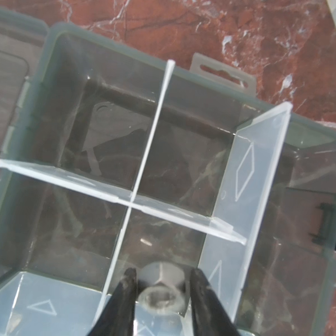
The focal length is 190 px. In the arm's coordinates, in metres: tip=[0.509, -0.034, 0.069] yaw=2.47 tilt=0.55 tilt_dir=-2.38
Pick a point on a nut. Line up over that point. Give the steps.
Nut: at (161, 293)
Spot straight below the gripper: (159, 277)
Gap right in the picture ≈ 0.000 m
Gap up in the picture ≈ -0.005 m
Picture right, in the arm's axes = (cos(yaw), sin(yaw)) = (cos(2.47), sin(2.47)) = (-0.783, 0.622)
Picture up, in the arm's axes = (-sin(yaw), cos(yaw)) = (-0.622, -0.783)
Move = gap right × picture right + gap up × picture up = 0.000 × (-0.783, 0.622) + (-0.005) × (-0.622, -0.783) = (0.003, 0.004) m
Target = tip + move = (0.509, -0.034) + (0.003, 0.004) = (0.512, -0.030) m
Length of the move = √(0.003² + 0.004²) = 0.005 m
Lined up before moving (within 0.02 m)? 0.005 < 0.02, so yes
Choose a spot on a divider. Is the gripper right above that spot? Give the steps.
Divider: at (116, 247)
Spot straight below the gripper: (159, 277)
Gap right in the picture ≈ -0.029 m
Gap up in the picture ≈ -0.002 m
Picture right, in the arm's axes = (cos(yaw), sin(yaw)) = (cos(2.47), sin(2.47)) = (-0.783, 0.622)
Picture up, in the arm's axes = (-sin(yaw), cos(yaw)) = (-0.622, -0.783)
Move = gap right × picture right + gap up × picture up = -0.029 × (-0.783, 0.622) + (-0.002) × (-0.622, -0.783) = (0.024, -0.016) m
Target = tip + move = (0.509, -0.034) + (0.024, -0.016) = (0.533, -0.050) m
Length of the move = √(0.024² + (-0.016)²) = 0.029 m
Lined up (within 0.02 m)? 0.029 ≥ 0.02, so no
